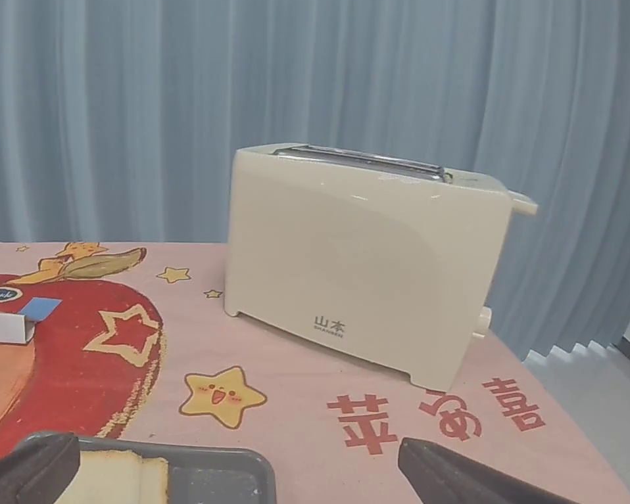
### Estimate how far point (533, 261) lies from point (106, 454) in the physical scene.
roughly 156.1 cm

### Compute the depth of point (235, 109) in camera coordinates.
roughly 84.8 cm

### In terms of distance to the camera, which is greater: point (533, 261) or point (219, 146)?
point (533, 261)

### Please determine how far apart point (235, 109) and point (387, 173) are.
roughly 73.6 cm

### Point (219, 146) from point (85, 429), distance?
roughly 81.7 cm

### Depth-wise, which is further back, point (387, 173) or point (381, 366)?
point (381, 366)

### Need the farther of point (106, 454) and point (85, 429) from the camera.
point (85, 429)

